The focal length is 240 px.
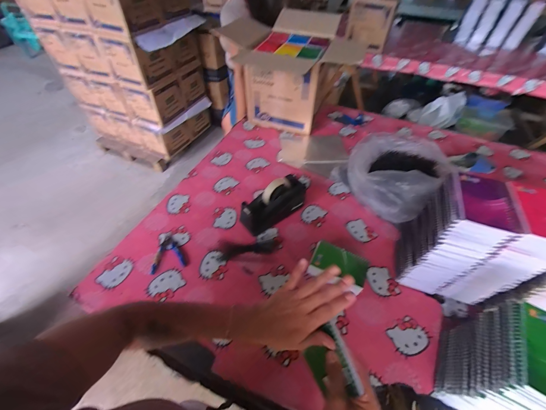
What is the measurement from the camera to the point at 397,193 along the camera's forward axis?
0.68 meters

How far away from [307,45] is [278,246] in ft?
2.71

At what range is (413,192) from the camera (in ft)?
2.16

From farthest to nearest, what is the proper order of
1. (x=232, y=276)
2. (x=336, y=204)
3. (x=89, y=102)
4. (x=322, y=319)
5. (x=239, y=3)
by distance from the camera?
(x=89, y=102) > (x=239, y=3) > (x=336, y=204) > (x=232, y=276) > (x=322, y=319)

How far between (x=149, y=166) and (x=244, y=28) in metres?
1.53

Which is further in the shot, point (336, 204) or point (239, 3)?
point (239, 3)

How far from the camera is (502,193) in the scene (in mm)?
465

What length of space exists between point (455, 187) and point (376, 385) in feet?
1.40

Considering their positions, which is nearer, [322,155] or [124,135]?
[322,155]

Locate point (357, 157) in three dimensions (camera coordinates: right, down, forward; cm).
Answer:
(28.8, -16.3, 83.1)

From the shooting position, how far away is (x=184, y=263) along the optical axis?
0.66 meters

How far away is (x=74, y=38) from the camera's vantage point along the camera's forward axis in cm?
169.4

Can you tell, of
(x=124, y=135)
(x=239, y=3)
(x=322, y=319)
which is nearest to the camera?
(x=322, y=319)

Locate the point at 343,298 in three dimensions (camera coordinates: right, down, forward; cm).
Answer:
(10.5, 14.0, 36.6)

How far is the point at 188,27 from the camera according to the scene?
1.90 meters

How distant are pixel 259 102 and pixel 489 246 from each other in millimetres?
942

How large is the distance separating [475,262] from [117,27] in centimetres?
214.5

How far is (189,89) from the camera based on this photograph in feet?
7.03

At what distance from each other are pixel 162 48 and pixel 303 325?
2.06 metres

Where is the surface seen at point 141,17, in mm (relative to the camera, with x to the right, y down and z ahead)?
(-884, -1256, 1641)

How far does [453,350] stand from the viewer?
49.4 centimetres

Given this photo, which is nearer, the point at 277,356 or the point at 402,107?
the point at 277,356

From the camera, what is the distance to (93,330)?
13.18 inches
